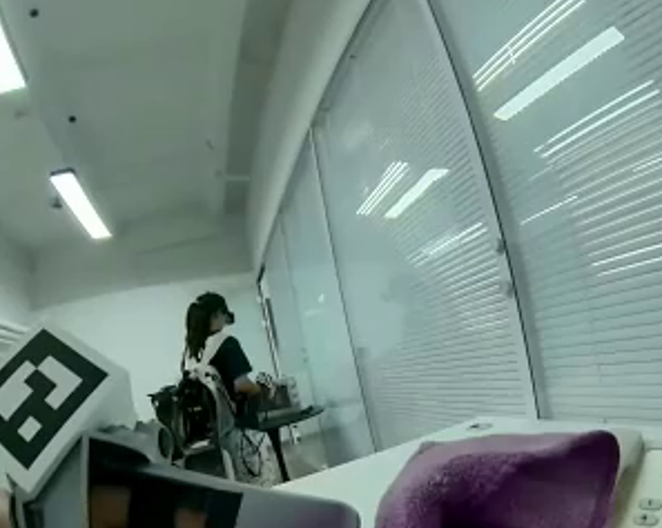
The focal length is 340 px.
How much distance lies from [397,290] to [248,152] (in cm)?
332.2

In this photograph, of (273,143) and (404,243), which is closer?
(404,243)

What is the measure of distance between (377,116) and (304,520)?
1.448m

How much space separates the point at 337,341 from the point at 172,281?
3.424 m

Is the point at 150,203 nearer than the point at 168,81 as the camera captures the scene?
No

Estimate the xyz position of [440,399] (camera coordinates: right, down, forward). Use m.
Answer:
(0.363, 0.452, 1.024)

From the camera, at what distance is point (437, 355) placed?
40.53 inches

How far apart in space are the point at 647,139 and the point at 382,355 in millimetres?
1223

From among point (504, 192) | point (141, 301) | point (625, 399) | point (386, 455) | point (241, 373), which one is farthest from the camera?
point (141, 301)

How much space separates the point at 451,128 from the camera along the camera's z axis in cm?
94.7

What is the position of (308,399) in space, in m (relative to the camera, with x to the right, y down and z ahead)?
(-0.204, 1.057, 2.534)

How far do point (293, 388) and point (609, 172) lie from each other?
217.5cm

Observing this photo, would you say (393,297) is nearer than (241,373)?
Yes

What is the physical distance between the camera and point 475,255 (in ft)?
2.822

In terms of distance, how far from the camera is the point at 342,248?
5.849 ft

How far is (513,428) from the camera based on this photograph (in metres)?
0.614

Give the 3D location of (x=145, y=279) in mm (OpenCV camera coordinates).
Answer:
(-2503, 116, 4509)

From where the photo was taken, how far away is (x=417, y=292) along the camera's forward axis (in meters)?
1.135

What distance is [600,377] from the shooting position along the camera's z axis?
20.19 inches

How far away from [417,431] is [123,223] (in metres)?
4.890

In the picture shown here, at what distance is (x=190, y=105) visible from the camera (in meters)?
3.211

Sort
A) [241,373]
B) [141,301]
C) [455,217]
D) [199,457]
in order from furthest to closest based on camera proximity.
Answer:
1. [141,301]
2. [241,373]
3. [199,457]
4. [455,217]

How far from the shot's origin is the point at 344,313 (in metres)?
1.808
